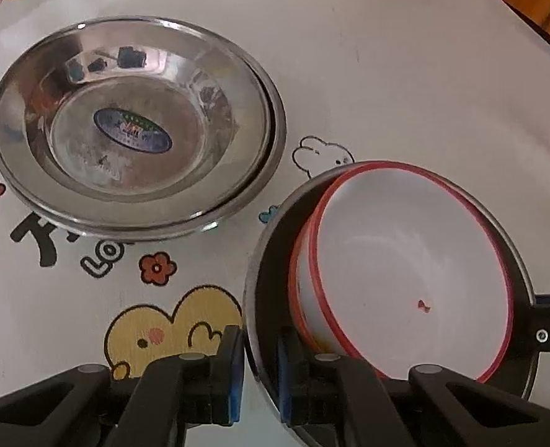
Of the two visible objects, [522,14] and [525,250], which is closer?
[525,250]

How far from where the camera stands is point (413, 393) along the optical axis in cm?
8.9

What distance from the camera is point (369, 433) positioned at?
0.229ft

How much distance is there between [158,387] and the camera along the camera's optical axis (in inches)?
3.37

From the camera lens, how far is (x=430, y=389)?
0.276 feet

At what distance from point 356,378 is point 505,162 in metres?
0.326

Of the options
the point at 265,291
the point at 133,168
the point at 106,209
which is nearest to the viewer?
the point at 265,291

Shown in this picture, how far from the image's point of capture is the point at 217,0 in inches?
14.26

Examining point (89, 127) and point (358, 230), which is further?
point (89, 127)

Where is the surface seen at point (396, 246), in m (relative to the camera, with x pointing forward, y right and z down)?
(0.186, 0.050, 0.009)

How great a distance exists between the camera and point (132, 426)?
7.0 centimetres

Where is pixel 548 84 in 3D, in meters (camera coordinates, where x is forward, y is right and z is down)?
(0.451, 0.316, -0.160)

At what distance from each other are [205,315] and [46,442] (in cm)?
17.1

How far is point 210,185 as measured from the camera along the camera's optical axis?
24.1 cm

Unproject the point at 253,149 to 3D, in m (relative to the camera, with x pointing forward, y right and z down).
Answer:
(0.255, -0.012, -0.041)

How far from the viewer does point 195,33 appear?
28.7 cm

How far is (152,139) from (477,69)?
0.329m

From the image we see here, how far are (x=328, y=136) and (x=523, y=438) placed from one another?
0.269 meters

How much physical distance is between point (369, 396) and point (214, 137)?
0.211 metres

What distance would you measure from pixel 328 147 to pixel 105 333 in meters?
0.186

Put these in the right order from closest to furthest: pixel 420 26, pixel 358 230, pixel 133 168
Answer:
pixel 358 230 < pixel 133 168 < pixel 420 26

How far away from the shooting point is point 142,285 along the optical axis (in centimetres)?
23.0

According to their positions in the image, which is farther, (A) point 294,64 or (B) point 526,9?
(B) point 526,9
